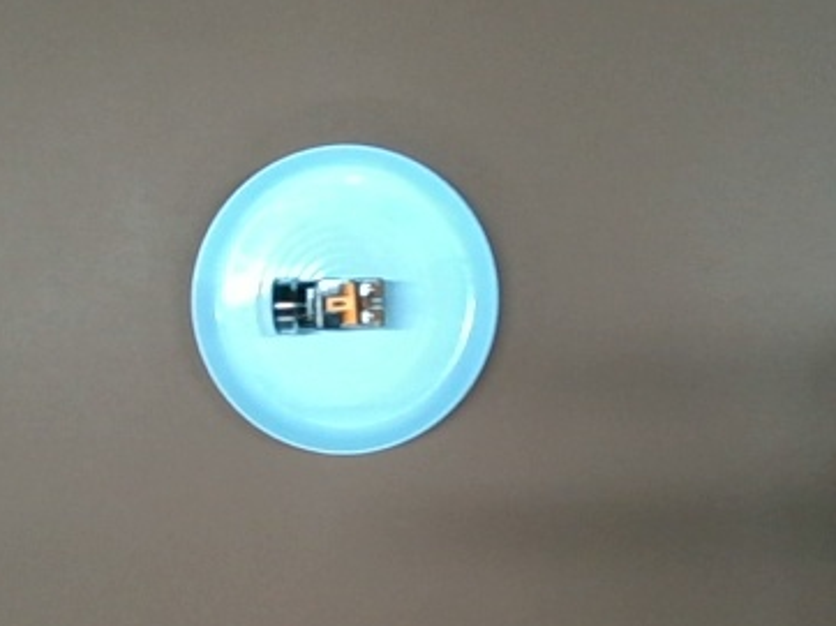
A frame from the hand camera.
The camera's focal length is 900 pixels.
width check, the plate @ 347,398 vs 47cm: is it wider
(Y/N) N.
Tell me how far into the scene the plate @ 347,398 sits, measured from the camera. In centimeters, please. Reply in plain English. Relative to the camera, the plate @ 347,398 sits at a depth of 56.5cm.
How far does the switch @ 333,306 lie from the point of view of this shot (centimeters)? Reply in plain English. The switch @ 333,306 has a depth from the camera of 53.2cm.
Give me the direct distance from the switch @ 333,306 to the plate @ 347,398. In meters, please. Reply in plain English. Going straight from the switch @ 333,306 to the plate @ 347,398 covers 0.063m.
